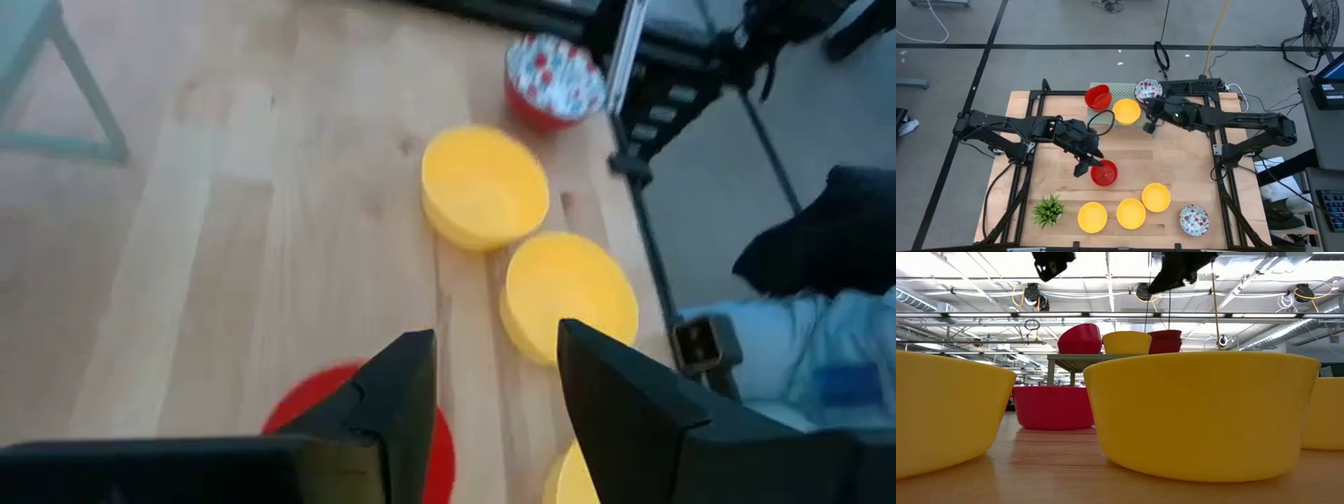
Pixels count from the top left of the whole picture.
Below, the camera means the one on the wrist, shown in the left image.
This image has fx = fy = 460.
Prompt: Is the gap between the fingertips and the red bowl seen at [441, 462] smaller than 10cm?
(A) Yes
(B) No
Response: B

